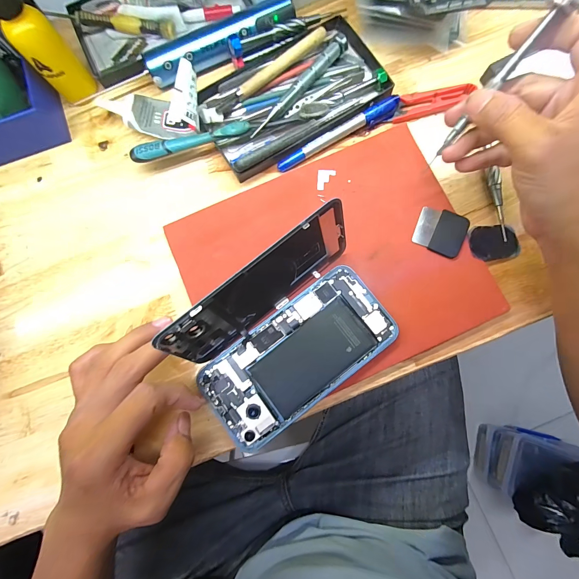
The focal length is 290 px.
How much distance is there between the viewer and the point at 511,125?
182 millimetres

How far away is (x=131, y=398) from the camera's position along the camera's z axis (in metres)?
0.184

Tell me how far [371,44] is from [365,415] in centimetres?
43.5

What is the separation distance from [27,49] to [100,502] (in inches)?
13.55

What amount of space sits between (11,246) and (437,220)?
396 millimetres

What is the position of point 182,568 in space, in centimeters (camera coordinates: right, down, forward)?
(-13.5, 35.1, 37.1)

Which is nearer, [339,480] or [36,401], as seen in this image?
[36,401]

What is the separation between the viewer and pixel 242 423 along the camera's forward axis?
0.236 metres

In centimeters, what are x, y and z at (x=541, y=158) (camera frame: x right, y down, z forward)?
(14.9, -7.8, 17.4)

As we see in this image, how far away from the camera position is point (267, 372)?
0.242 m

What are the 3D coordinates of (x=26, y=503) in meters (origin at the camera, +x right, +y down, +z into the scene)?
(-0.215, 0.176, 0.241)

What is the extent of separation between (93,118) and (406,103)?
30.8cm

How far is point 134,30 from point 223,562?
614mm

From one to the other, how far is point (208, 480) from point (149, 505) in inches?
11.57

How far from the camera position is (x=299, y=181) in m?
0.274

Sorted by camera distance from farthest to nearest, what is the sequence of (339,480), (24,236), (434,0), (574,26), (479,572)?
1. (479,572)
2. (339,480)
3. (24,236)
4. (434,0)
5. (574,26)

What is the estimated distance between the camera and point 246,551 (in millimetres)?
371

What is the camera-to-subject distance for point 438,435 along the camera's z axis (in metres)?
0.370

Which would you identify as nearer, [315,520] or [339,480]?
[315,520]

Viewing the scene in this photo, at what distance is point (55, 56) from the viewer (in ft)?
0.825

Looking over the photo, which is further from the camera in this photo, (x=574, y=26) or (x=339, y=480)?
(x=339, y=480)

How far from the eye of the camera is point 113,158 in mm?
289

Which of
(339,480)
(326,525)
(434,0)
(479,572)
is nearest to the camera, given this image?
(434,0)
